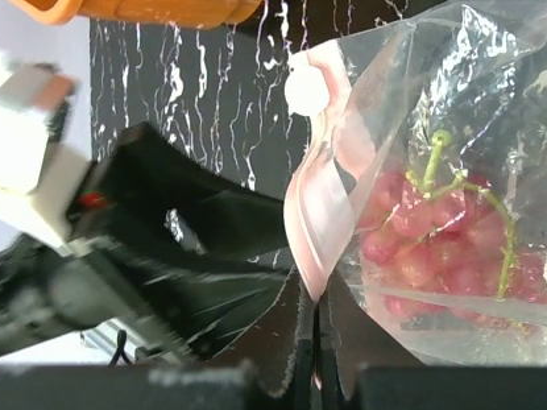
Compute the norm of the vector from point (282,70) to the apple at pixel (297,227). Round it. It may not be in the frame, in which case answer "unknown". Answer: unknown
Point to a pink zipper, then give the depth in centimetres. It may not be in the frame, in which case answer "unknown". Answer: (307,220), 14 centimetres
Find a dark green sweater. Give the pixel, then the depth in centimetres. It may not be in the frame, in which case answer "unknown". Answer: unknown
